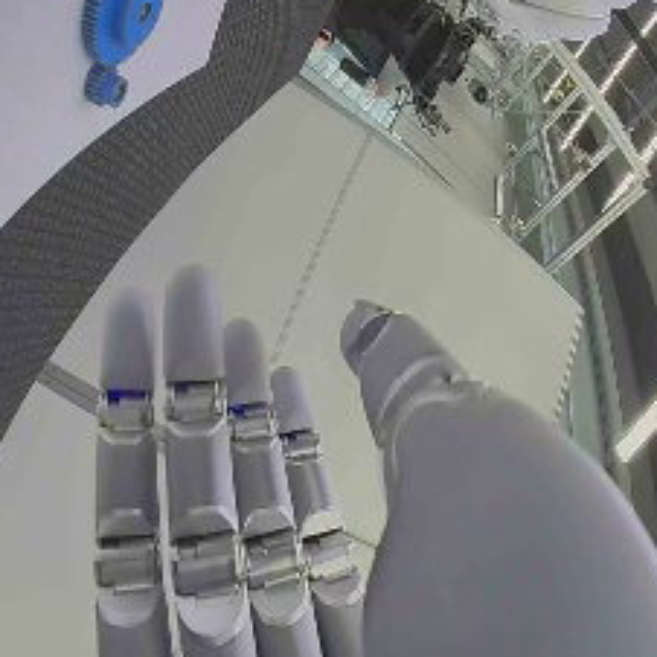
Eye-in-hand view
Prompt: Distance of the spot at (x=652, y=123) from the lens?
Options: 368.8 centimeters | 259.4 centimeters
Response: 259.4 centimeters

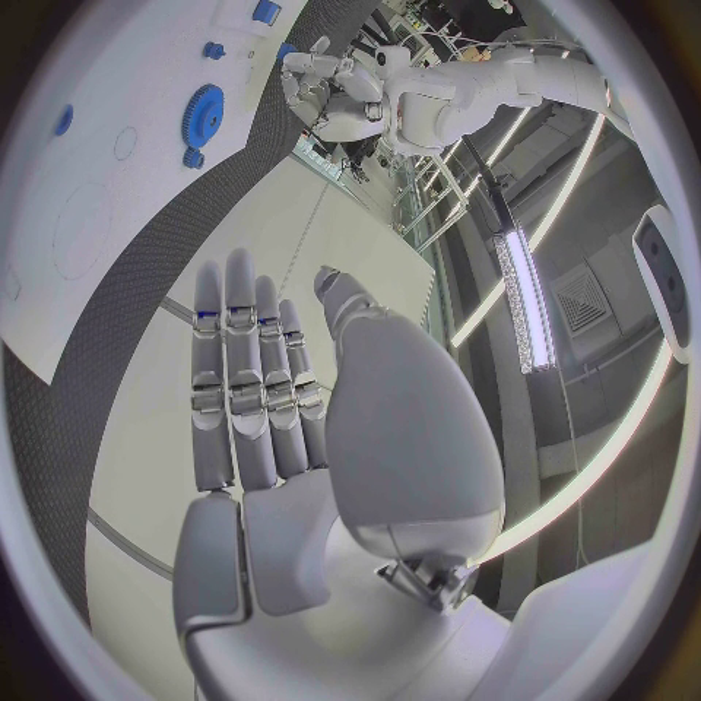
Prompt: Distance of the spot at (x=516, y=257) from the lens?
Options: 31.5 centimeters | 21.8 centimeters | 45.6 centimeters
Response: 45.6 centimeters

